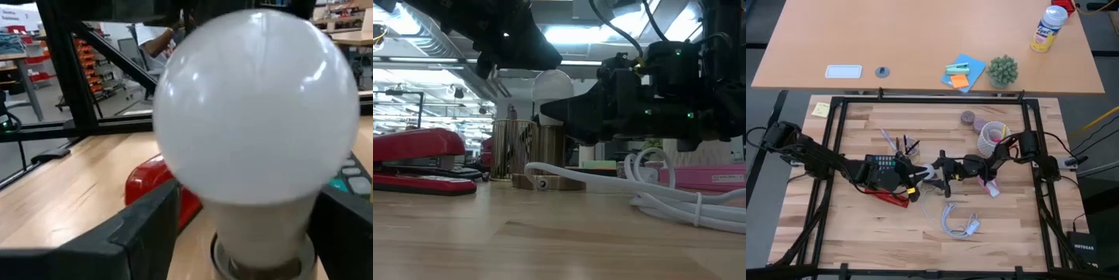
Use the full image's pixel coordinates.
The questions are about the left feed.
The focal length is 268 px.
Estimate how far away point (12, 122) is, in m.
0.601
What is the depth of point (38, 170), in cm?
40.2
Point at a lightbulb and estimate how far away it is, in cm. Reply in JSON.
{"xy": [256, 107], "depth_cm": 5.6}
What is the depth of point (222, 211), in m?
0.069
